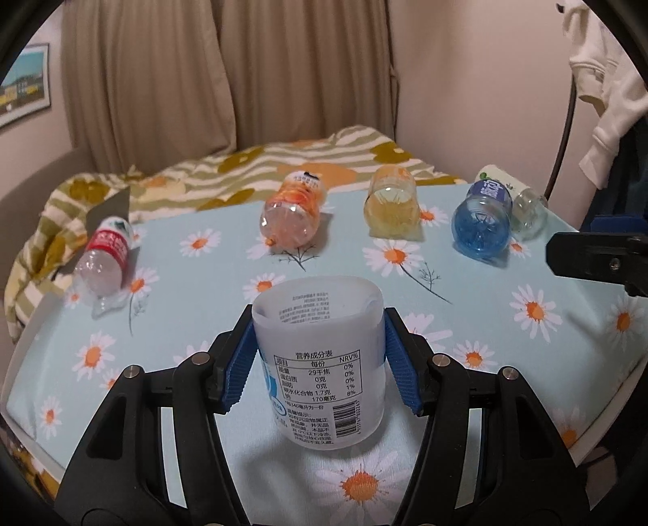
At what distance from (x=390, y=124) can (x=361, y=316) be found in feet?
5.078

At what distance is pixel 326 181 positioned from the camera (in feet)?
2.761

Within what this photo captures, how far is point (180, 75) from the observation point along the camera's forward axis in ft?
3.197

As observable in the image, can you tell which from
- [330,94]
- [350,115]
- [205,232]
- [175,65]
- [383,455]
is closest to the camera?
[383,455]

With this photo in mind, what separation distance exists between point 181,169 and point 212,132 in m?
0.285

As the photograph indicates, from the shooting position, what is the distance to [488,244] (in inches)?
8.16

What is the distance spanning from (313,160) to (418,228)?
2.752 feet

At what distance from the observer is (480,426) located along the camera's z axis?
9.9cm

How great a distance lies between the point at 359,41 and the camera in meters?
1.092

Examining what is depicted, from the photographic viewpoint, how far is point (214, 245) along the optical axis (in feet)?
0.899

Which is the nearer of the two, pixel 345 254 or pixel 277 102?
pixel 345 254

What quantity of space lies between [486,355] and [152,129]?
175.5 cm

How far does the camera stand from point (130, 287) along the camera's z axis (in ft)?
0.728

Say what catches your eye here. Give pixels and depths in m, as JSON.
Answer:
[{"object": "daisy tablecloth", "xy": [506, 344], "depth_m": 0.142}, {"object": "white cut-bottle cup", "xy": [322, 364], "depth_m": 0.078}]

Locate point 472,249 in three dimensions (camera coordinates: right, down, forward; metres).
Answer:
(0.154, 0.002, 0.221)

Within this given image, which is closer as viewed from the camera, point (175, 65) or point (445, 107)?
point (445, 107)

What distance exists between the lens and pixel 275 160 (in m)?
0.957

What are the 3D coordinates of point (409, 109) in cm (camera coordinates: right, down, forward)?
(47.9, -75.3, 115.7)
